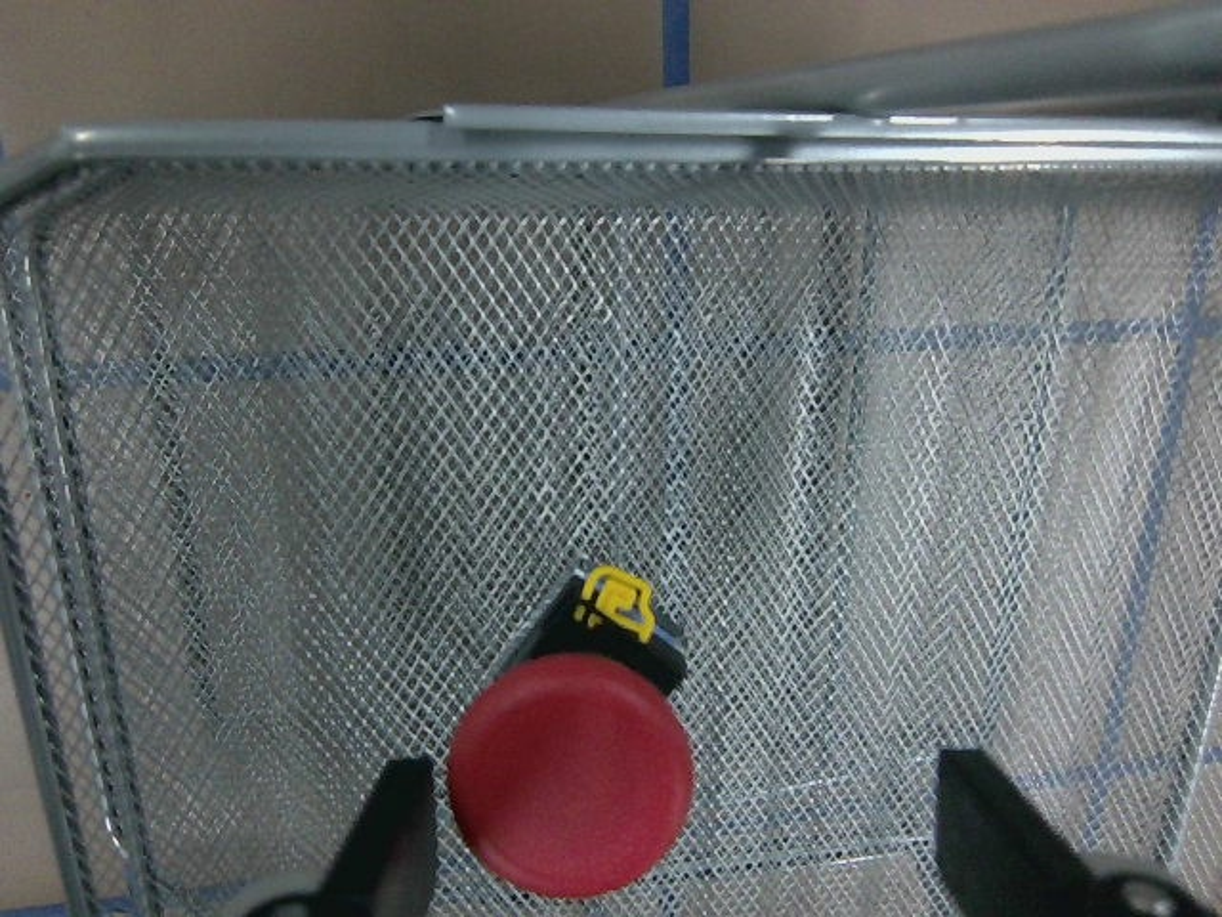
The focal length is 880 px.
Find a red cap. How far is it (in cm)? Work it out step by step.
Pixel: (569, 755)
Opposite edges: (449, 775), (692, 775)
Size in pixels = 692 - 449 = 243 px
Physical size ≈ 4.0 cm
Depth = focal length * physical size / size in pixels = 880 * 4.0 / 243 = 14.5 cm
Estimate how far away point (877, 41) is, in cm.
32.9
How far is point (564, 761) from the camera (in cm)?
14.3
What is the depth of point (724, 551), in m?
0.284
